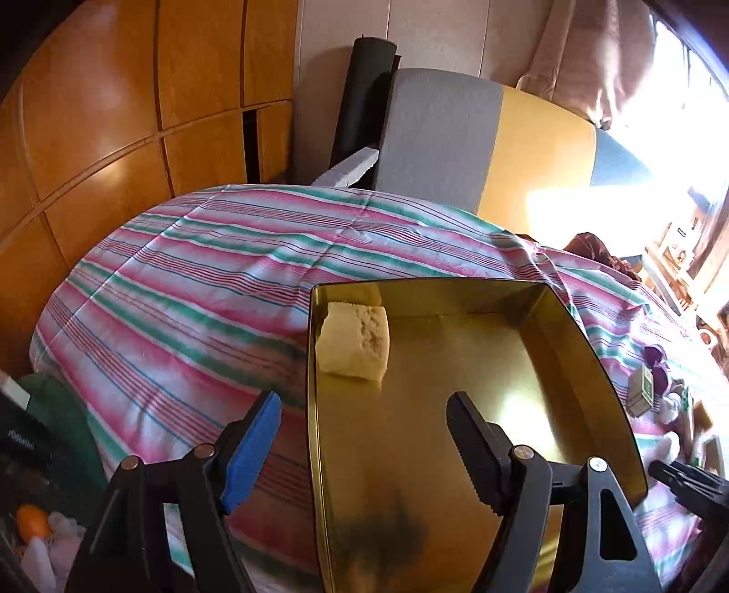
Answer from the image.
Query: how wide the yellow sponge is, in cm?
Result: 6.0 cm.
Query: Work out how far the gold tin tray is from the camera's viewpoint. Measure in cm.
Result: 21.2 cm.
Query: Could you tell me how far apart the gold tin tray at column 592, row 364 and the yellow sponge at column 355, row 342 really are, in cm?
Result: 24.2 cm.
